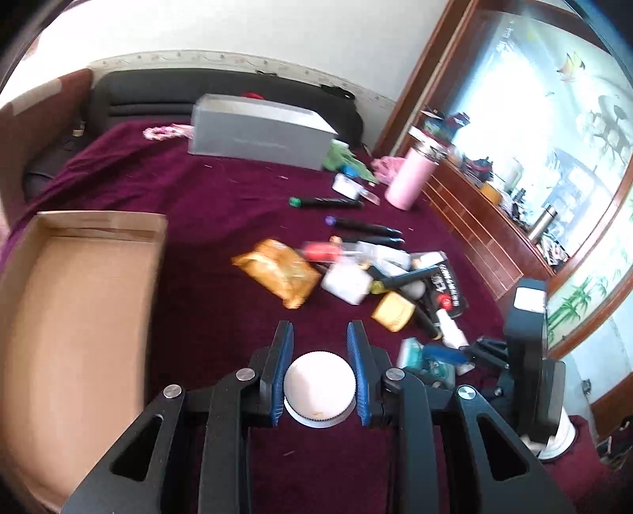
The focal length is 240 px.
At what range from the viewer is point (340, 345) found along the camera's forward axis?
23.7 cm

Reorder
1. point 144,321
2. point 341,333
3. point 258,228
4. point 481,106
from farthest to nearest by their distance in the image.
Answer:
point 481,106
point 258,228
point 341,333
point 144,321

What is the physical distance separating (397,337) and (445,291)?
114mm

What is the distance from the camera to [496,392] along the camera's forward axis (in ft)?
0.470

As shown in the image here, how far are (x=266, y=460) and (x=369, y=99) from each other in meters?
1.966

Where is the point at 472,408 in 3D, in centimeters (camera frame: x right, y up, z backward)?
(4.8, -4.3, -5.4)

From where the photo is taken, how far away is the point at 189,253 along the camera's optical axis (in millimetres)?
245

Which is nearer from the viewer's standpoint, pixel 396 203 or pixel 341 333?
pixel 341 333

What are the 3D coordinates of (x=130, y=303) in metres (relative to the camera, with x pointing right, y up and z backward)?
(-0.174, -0.034, -0.175)

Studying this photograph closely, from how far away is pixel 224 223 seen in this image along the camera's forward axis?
0.295 meters

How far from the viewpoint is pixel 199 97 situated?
0.969 metres

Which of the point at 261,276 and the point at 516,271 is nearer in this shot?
the point at 261,276

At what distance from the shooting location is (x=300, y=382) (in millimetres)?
83

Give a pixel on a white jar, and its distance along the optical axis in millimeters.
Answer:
(319, 386), 82 millimeters

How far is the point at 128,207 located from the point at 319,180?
355 millimetres

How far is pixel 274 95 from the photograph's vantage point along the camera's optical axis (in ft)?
3.716

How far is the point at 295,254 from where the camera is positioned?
27.1cm

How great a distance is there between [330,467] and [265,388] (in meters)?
0.148

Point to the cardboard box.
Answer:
[79, 316]
